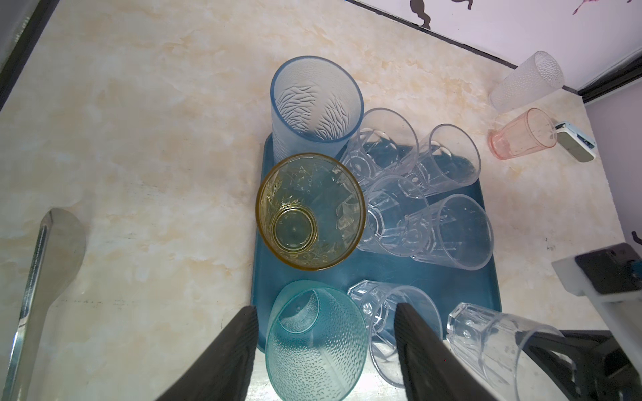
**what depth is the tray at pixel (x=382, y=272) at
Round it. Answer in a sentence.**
From the viewpoint of this photo, the tray at pixel (x=382, y=272) is 32 centimeters away.

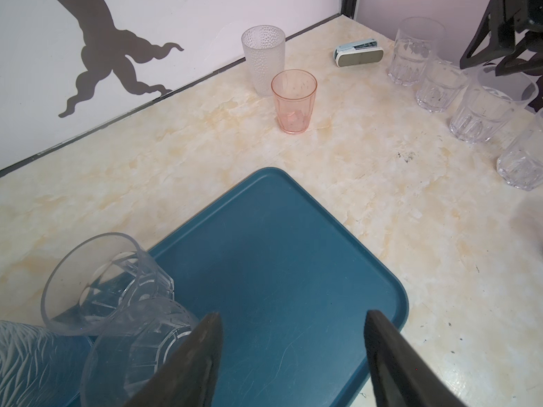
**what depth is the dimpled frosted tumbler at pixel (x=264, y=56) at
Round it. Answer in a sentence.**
From the viewpoint of this photo, the dimpled frosted tumbler at pixel (x=264, y=56) is 39 centimeters away.

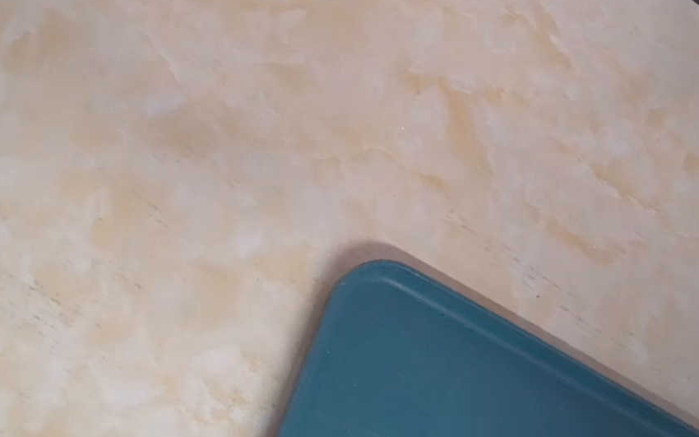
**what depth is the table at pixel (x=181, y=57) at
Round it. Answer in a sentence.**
From the viewpoint of this photo, the table at pixel (x=181, y=57) is 29 centimeters away.

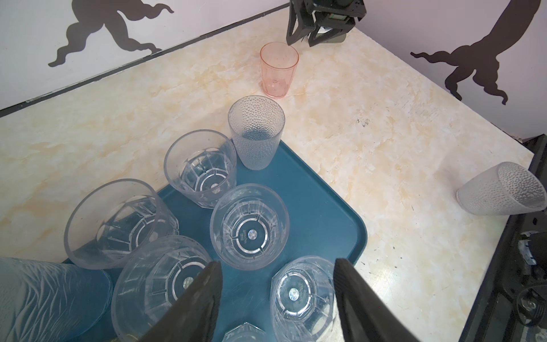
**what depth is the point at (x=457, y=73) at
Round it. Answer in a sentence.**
From the viewpoint of this photo, the point at (x=457, y=73) is 51 centimeters away.

